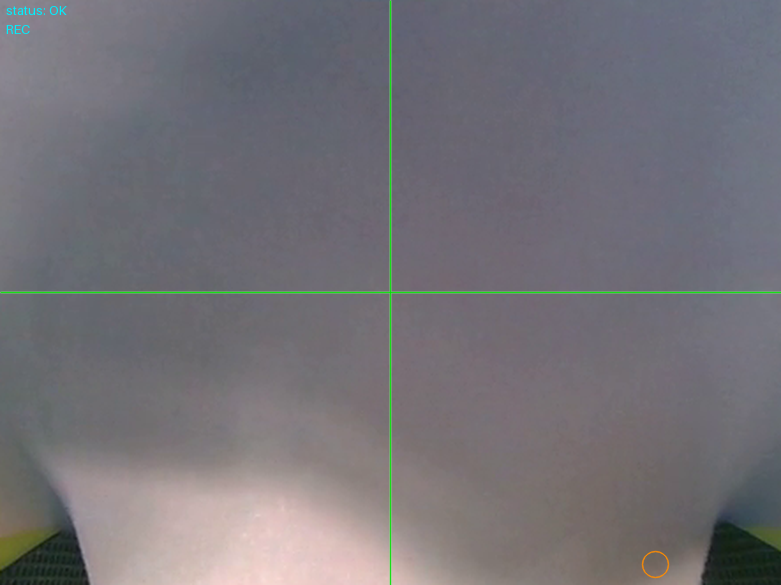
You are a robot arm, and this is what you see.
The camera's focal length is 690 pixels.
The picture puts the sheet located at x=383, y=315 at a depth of 0.078 meters.
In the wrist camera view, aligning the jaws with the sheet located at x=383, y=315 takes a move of 0.002 meters left and 0.037 meters up.
